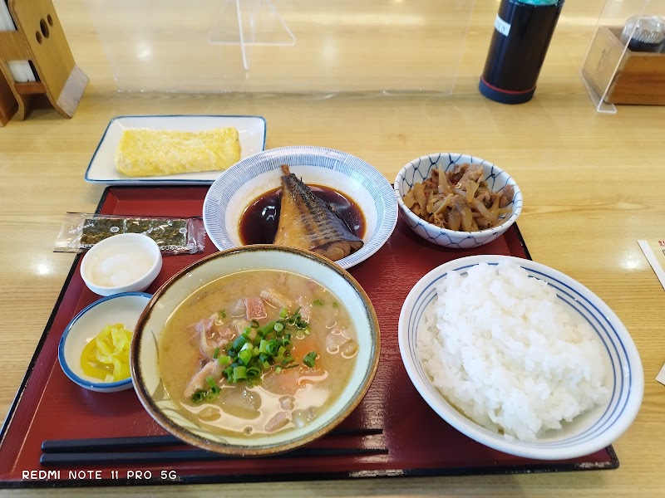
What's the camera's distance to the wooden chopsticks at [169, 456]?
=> 13.7 inches
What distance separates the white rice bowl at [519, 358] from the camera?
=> 13.9 inches
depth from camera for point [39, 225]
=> 20.5 inches
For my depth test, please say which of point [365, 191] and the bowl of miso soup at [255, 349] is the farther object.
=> point [365, 191]
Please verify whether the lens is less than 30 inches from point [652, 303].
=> yes
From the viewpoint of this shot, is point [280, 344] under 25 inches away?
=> yes
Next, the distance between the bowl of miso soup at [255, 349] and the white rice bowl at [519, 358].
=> 6.5 inches
